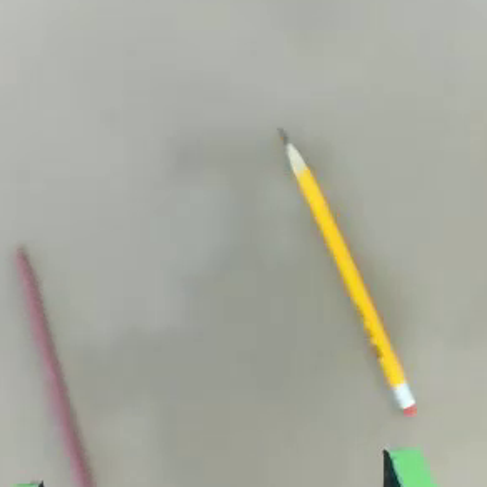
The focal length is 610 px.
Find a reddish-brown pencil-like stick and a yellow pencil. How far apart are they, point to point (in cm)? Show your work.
Reddish-brown pencil-like stick: pixel (34, 306), depth ≈ 31.2 cm
Yellow pencil: pixel (327, 225), depth ≈ 29.4 cm
Difference in the image plane ≈ 15.6 cm
Depth difference = 31.2 - 29.4 = 1.8 cm
Total distance = √(difference in the image plane² + depth difference²) = √(15.6² + 1.8²) = 15.7 cm
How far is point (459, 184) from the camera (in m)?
0.293
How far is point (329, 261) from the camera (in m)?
0.302
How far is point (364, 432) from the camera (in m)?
0.310
